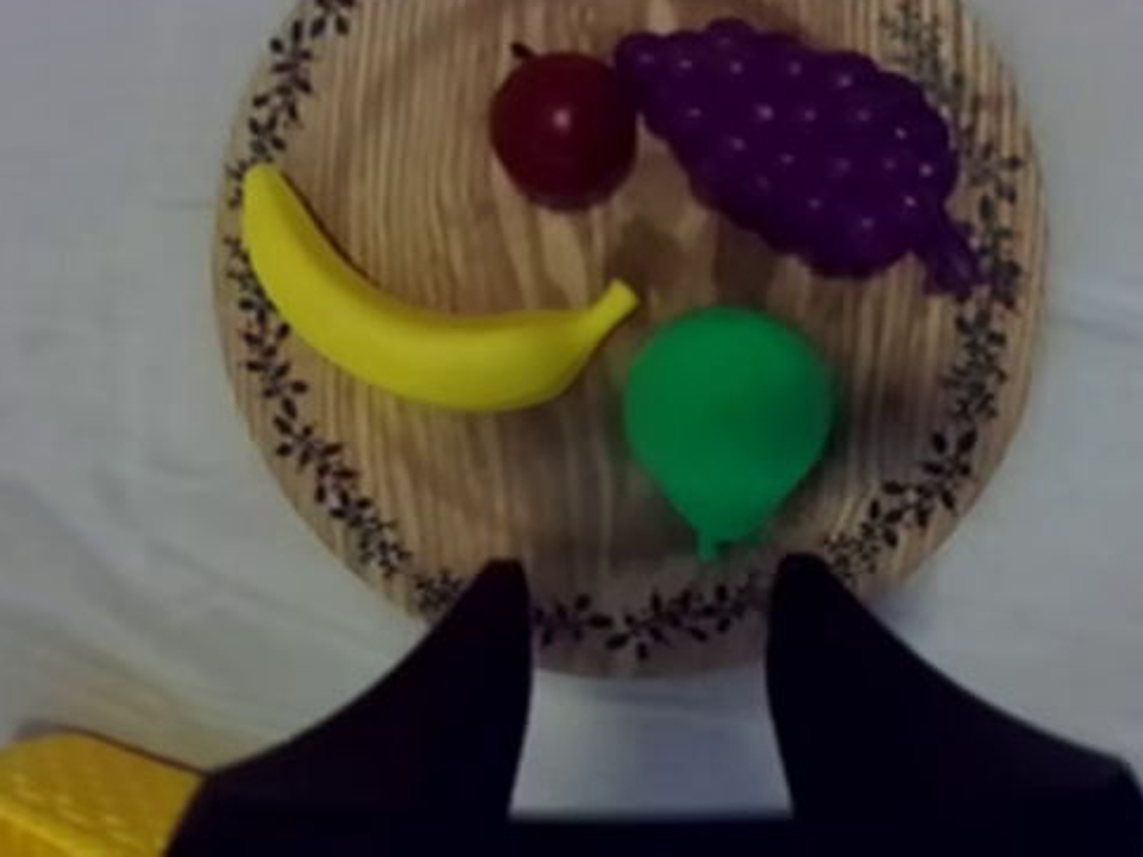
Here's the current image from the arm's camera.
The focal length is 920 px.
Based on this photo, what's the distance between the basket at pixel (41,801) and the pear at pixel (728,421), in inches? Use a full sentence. The basket at pixel (41,801) and the pear at pixel (728,421) sit about 14.3 inches from each other.
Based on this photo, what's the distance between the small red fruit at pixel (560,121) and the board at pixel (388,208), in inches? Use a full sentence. The small red fruit at pixel (560,121) and the board at pixel (388,208) sit about 3.7 inches from each other.
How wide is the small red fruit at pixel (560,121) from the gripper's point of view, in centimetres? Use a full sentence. In reality, the small red fruit at pixel (560,121) is 5.0 centimetres wide.
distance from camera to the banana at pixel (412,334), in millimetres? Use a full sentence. The banana at pixel (412,334) lies at roughly 322 millimetres from the camera.
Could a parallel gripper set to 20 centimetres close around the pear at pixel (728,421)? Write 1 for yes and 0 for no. 1
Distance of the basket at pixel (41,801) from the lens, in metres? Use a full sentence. The camera sees the basket at pixel (41,801) at a depth of 0.339 metres.
